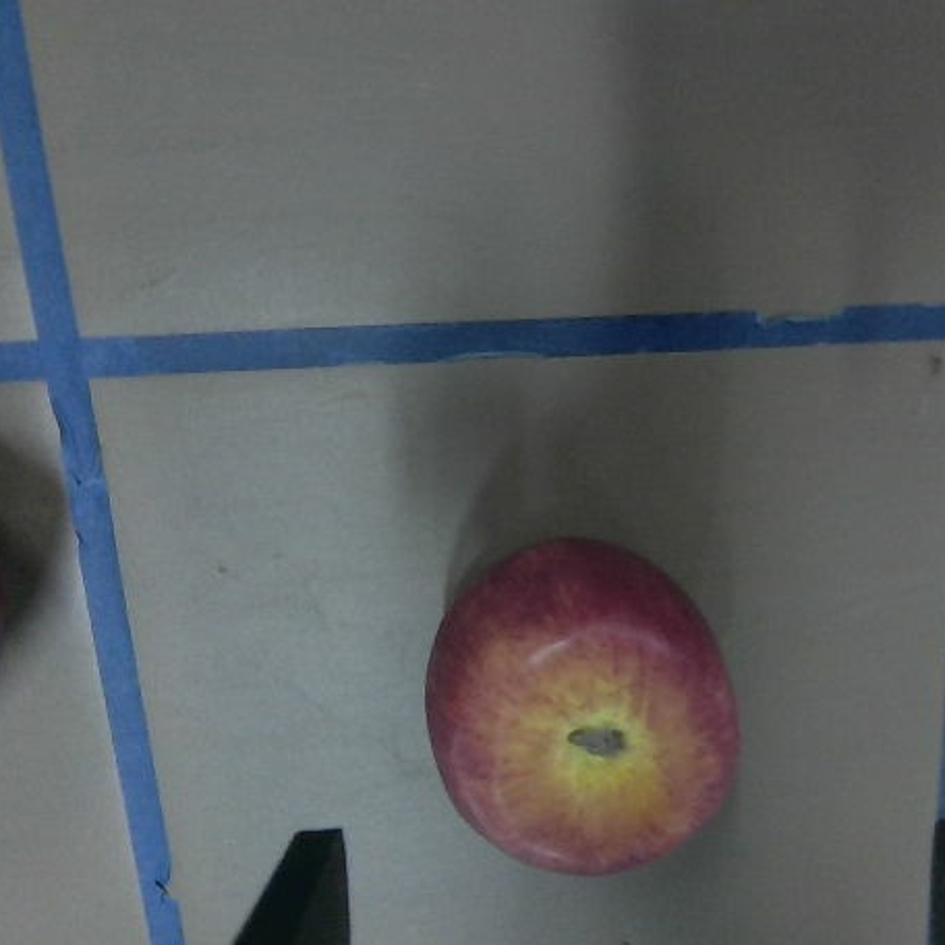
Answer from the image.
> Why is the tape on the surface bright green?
The tape on the surface is actually blue, not green.
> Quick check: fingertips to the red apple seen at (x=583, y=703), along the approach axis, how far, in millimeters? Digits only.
52
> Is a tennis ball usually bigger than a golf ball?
Yes, a tennis ball is bigger than a golf ball.
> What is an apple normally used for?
It is normally eaten as a fruit, either raw or cooked.
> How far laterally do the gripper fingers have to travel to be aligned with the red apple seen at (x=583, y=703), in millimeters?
left: 7
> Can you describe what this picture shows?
A red and yellow apple sits on a pale grey surface marked with strips of blue tape, with dark gripper tips at the bottom edges.
